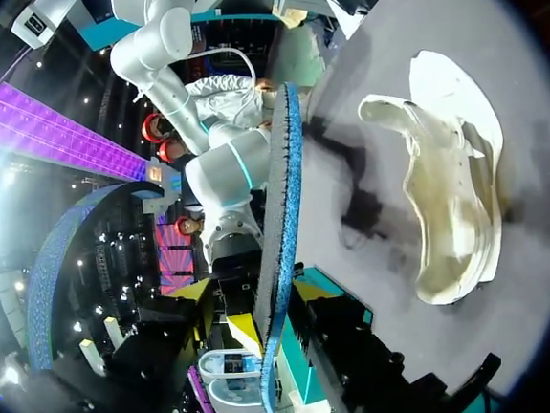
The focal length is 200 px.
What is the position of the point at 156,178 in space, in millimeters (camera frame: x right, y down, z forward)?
(-3937, -957, 5892)

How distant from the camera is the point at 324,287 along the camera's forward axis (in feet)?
1.73

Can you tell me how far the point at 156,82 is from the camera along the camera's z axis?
0.34 metres

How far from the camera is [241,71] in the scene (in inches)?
173.10

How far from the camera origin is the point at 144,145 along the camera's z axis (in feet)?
18.37

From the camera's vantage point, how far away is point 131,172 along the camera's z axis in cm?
490.8

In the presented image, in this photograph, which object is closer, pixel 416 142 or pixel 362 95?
pixel 416 142

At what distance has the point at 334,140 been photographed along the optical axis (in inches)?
20.27

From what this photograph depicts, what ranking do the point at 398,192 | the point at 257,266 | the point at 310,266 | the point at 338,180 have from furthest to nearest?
the point at 310,266, the point at 338,180, the point at 398,192, the point at 257,266

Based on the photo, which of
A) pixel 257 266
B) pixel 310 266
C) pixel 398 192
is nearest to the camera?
pixel 257 266

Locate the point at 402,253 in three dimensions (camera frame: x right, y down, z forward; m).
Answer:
(0.224, 0.081, 0.297)

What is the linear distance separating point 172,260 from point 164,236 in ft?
2.80

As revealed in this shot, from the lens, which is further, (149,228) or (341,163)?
(149,228)

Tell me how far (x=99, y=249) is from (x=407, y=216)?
5929 millimetres

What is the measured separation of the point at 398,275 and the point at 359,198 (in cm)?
19.4

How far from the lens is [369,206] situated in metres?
0.39

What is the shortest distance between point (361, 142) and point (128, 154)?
6.27 m

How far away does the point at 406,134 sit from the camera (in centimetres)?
16.1

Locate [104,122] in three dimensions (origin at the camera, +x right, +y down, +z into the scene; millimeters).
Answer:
(-4565, -2320, 3685)

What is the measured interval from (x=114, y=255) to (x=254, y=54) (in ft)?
22.15

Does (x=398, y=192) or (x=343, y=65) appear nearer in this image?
(x=398, y=192)

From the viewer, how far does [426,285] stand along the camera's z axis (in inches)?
5.45

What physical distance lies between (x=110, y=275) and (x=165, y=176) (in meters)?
3.73
